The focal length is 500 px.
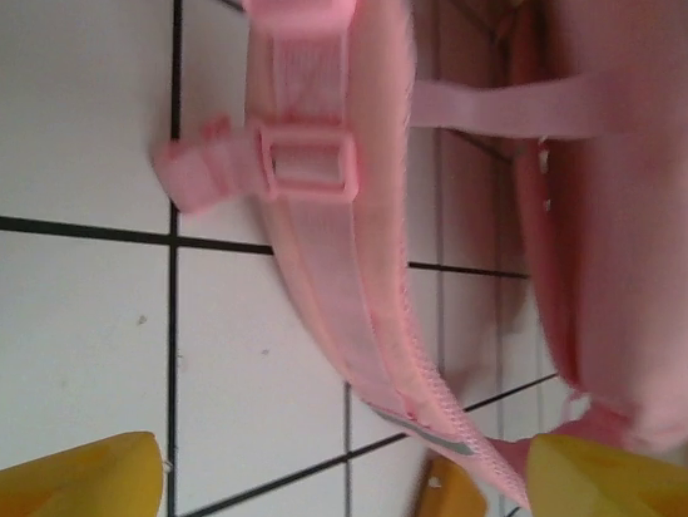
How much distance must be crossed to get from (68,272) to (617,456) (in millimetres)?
147

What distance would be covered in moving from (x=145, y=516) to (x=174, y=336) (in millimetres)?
96

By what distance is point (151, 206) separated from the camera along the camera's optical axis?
0.559 feet

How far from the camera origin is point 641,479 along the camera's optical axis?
7.2cm

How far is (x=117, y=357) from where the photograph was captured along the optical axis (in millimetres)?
157

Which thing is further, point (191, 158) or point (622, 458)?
point (191, 158)

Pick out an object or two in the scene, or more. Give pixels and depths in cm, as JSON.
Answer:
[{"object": "buckle", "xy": [306, 161], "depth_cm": 14.6}]

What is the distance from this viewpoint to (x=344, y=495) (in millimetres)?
242

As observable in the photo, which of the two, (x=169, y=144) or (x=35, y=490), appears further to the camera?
(x=169, y=144)

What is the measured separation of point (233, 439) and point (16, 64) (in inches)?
5.72

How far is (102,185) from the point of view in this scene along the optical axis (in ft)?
0.516

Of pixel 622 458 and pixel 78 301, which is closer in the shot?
pixel 622 458

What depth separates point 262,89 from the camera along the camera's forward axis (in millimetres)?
142

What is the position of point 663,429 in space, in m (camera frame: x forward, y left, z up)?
(0.249, -0.162, -0.087)

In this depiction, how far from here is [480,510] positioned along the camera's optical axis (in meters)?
0.326

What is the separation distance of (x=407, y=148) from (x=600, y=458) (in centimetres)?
24.9

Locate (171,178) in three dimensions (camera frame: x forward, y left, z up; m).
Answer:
(0.171, 0.060, 0.027)

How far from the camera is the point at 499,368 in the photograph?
0.404 metres
